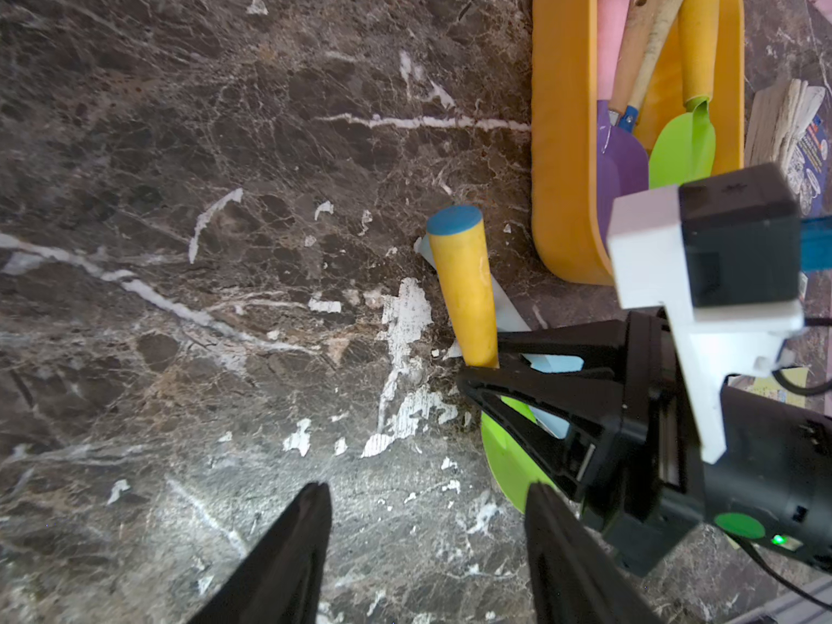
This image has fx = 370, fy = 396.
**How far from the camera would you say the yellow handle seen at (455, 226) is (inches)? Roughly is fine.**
7 inches

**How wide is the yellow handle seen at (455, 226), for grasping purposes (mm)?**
25 millimetres

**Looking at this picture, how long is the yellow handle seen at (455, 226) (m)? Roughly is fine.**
0.08 metres

